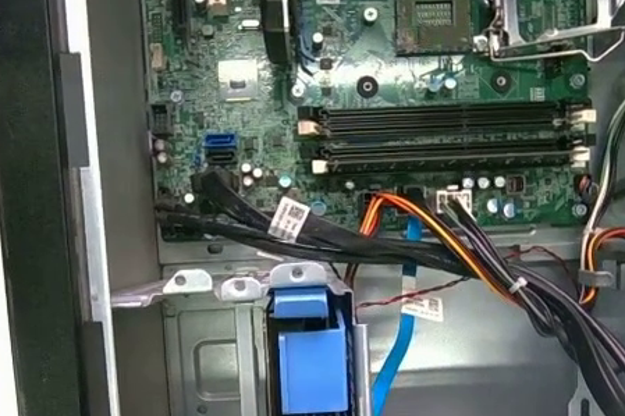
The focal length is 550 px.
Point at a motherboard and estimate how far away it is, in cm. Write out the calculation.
Position in the image: (333, 77)
Opposite edges: (148, 87), (588, 87)
Size in pixels = 588 − 148 = 440 px
True size ≈ 24.4 cm
Distance = focal length × true size / size in pixels = 550 × 24.4 / 440 = 30.5 cm
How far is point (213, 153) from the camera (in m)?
0.300
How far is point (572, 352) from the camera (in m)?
0.247
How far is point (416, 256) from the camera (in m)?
0.257
